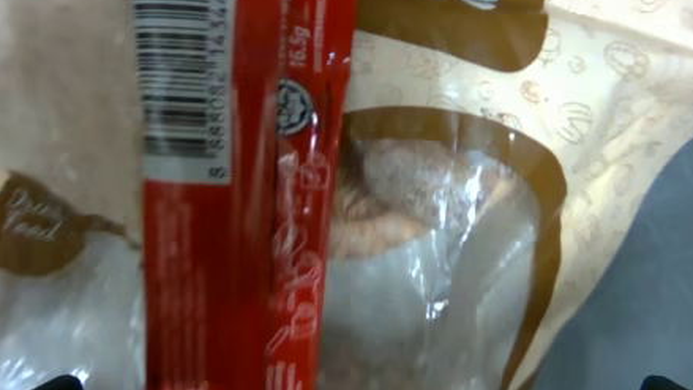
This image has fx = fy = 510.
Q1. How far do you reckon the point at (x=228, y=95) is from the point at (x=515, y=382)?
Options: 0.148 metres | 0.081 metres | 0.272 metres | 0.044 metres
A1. 0.081 metres

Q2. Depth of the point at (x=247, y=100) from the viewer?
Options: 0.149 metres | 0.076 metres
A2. 0.076 metres

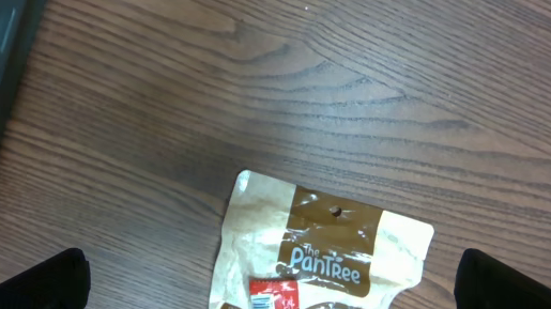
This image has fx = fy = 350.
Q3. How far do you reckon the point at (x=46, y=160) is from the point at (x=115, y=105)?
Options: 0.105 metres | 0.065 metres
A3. 0.065 metres

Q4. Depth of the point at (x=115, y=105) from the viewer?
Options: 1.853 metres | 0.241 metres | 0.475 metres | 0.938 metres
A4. 0.241 metres

